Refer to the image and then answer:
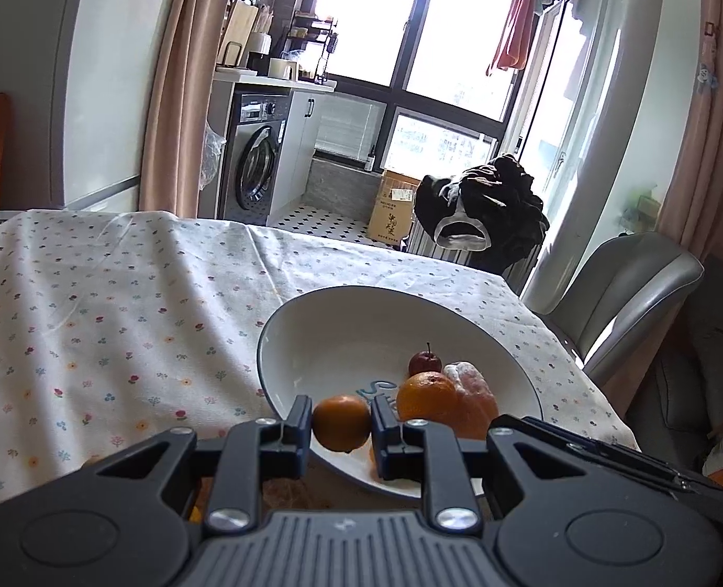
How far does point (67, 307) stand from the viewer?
0.262 metres

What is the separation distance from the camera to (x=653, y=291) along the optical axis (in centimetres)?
77.5

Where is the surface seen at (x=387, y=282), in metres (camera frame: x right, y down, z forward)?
(0.030, -0.013, 0.451)

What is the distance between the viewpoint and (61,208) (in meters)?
0.733

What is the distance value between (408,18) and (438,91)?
1.950 ft

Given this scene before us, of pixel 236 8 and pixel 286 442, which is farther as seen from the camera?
pixel 236 8

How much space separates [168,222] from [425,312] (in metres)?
0.312

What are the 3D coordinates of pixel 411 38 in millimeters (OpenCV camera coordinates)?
(370, -1784, 2289)

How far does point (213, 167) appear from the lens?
139.1 cm

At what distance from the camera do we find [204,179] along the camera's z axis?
138.9 centimetres

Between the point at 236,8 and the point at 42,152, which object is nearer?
the point at 42,152

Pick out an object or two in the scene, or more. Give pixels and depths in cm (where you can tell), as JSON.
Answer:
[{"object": "floral tablecloth", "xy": [86, 320], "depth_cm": 25.8}, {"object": "plastic-wrapped pinkish fruit", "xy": [470, 389], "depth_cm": 25.6}, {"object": "small orange", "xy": [341, 423], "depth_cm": 13.2}, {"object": "white bowl", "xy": [326, 320], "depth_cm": 30.8}, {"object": "grey chair", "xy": [625, 289], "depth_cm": 96.2}, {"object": "small red apple", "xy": [424, 363]}]

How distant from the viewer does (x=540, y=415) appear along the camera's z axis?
25.0 centimetres

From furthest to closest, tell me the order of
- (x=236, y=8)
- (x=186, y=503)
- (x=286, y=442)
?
(x=236, y=8) → (x=286, y=442) → (x=186, y=503)

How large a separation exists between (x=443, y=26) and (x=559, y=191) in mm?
1681

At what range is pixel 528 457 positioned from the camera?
0.083m

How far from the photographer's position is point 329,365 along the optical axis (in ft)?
0.942

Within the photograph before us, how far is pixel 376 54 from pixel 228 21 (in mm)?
1500
